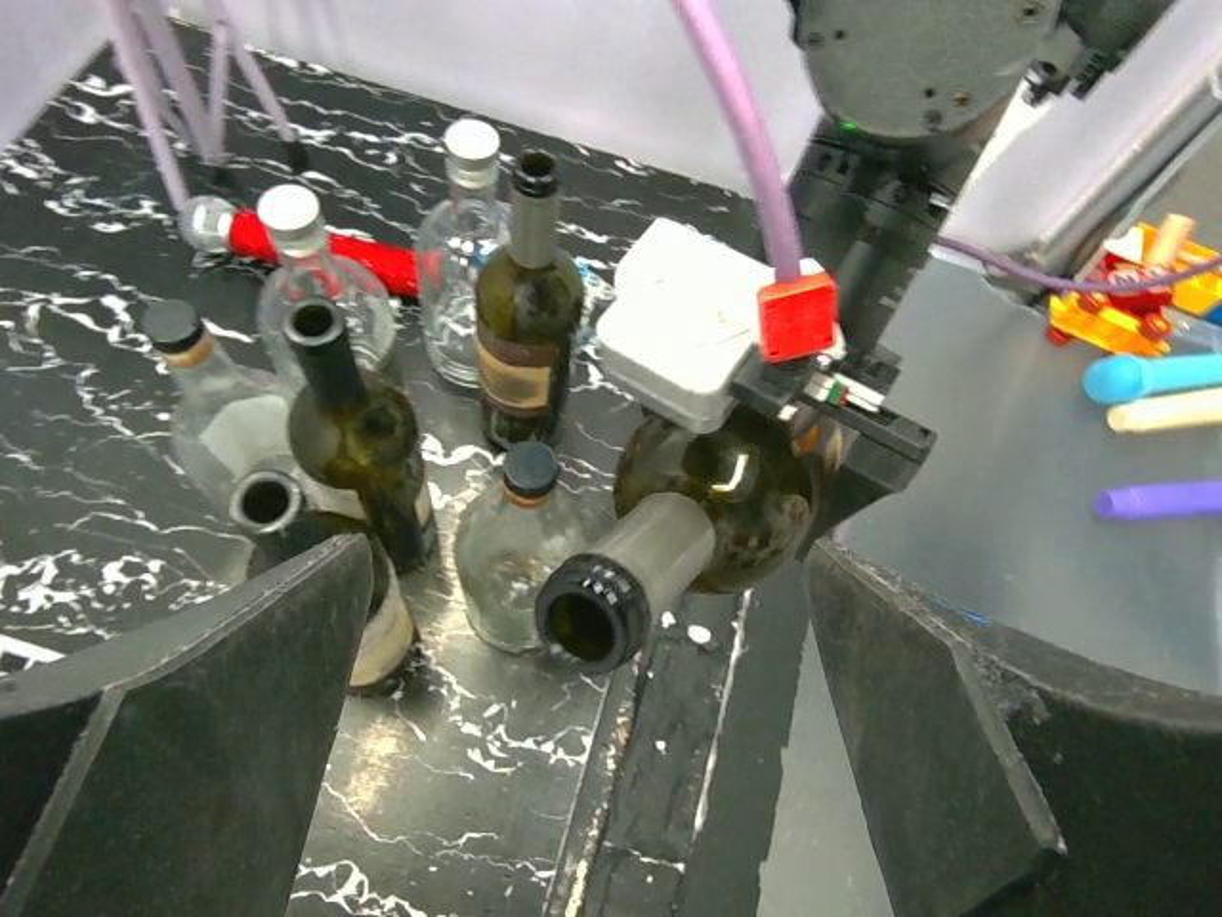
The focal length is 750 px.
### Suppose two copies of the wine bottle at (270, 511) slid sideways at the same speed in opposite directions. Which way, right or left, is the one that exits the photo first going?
left

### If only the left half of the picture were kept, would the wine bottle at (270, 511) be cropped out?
no

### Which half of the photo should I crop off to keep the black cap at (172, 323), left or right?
right

